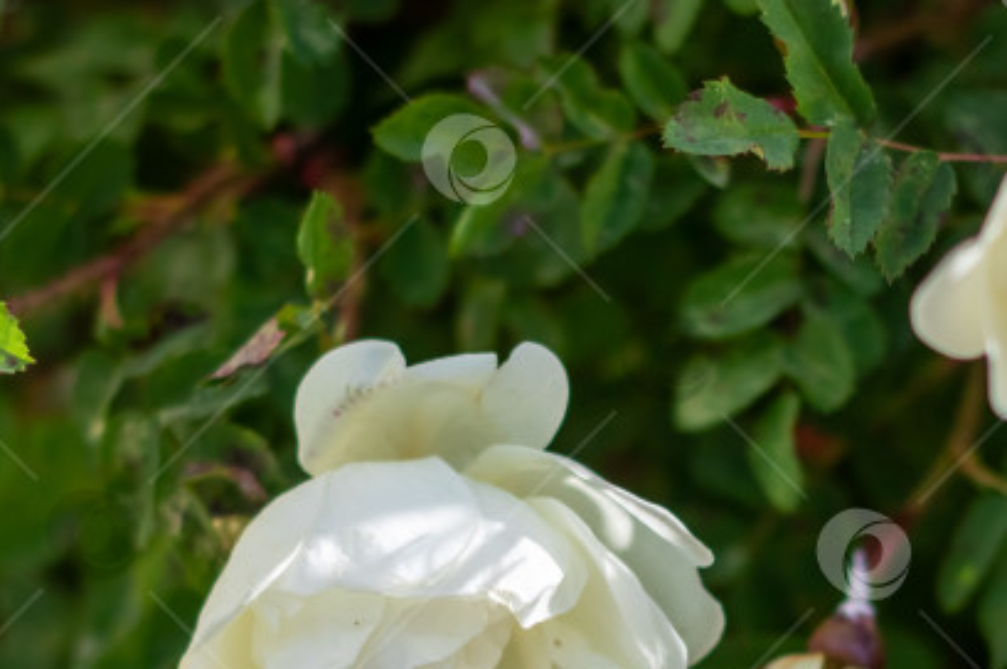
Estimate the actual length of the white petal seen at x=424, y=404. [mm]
About 28mm
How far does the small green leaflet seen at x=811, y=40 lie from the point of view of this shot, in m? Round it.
About 0.32m
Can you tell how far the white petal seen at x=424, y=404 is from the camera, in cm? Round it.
About 33cm
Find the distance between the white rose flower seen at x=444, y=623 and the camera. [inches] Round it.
About 12in
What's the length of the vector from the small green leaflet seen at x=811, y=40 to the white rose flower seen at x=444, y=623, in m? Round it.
About 0.07m
